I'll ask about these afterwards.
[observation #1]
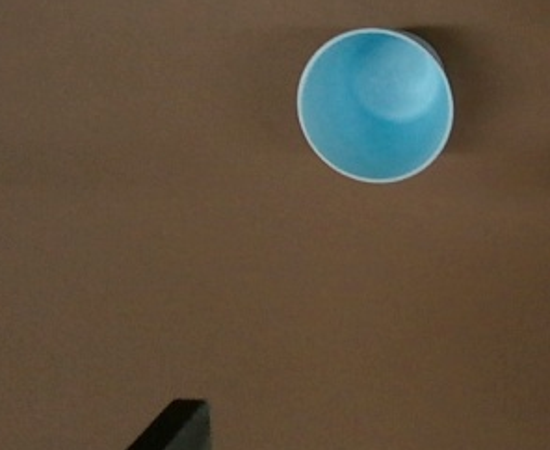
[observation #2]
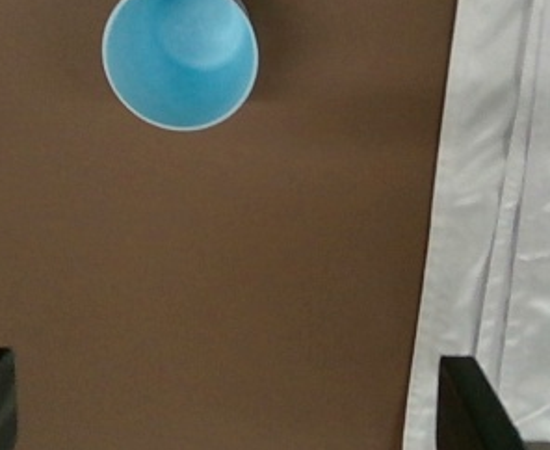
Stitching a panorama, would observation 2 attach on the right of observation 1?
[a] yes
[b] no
[a] yes
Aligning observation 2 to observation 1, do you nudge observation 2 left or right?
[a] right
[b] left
[a] right
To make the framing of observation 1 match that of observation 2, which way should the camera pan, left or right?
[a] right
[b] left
[a] right
